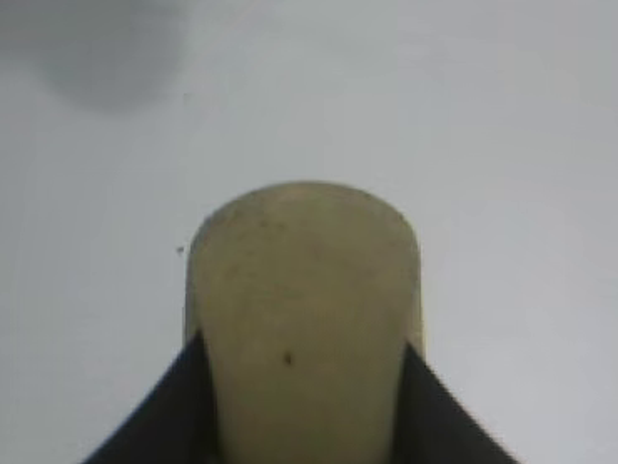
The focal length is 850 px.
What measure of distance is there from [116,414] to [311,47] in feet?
0.473

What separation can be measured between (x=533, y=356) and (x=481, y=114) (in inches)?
3.43

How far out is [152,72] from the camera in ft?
0.948

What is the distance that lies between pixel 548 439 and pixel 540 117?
0.373 ft

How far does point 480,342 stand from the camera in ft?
1.007

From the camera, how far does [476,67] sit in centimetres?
29.4

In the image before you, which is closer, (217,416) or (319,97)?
(217,416)

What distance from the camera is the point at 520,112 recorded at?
0.297 metres

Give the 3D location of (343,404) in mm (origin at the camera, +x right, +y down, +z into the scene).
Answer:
(4, 19, 99)

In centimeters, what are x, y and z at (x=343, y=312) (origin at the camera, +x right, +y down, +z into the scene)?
(0.4, 1.0, 10.6)

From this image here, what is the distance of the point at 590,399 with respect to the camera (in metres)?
0.311

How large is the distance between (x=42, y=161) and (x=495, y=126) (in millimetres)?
156

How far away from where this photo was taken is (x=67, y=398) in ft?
0.992

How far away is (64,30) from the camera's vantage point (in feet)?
0.937

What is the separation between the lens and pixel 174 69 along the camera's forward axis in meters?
0.289

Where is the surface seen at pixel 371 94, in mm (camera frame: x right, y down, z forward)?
(22, -48, 293)

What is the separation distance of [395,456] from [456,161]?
21.8cm

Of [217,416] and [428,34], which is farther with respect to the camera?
[428,34]

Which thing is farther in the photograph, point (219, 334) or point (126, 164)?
point (126, 164)

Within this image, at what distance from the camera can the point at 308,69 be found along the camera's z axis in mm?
291

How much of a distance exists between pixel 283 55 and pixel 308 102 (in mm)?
18
